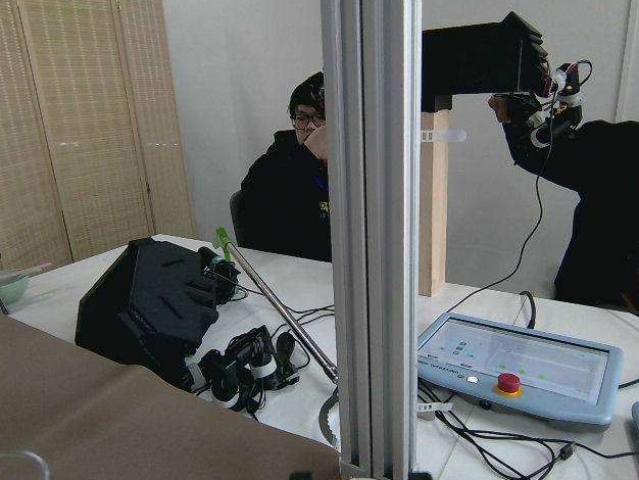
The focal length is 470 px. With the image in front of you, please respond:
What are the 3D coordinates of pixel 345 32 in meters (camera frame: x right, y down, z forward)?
(0.018, -0.140, 0.318)

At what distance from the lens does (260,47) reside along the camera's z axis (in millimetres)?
2661

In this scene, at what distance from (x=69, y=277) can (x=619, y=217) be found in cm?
143.7

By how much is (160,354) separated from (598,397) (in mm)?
628

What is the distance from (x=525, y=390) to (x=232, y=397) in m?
0.409

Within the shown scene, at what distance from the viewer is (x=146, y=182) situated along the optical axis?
2.260m

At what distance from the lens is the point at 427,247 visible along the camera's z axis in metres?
1.000

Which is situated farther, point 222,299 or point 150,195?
point 150,195

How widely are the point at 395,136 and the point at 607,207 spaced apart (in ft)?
3.666

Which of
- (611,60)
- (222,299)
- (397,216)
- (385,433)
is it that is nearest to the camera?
(397,216)

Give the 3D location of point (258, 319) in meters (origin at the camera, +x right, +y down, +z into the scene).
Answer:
(-0.127, 0.166, 0.989)

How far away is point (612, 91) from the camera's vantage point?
6.109 ft

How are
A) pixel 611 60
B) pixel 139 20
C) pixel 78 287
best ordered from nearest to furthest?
1. pixel 78 287
2. pixel 611 60
3. pixel 139 20

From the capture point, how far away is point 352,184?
1.134ft

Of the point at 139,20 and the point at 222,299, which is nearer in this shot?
the point at 222,299

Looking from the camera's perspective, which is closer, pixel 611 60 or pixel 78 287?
pixel 78 287

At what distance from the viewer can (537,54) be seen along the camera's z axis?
0.829m

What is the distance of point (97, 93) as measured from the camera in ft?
6.584

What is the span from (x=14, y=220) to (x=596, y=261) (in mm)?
1865

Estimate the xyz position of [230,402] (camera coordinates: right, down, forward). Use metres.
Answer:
(-0.126, 0.229, 0.665)

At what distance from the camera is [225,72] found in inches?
111.03

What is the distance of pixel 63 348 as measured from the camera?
0.705m

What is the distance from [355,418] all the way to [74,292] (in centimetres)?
98.7
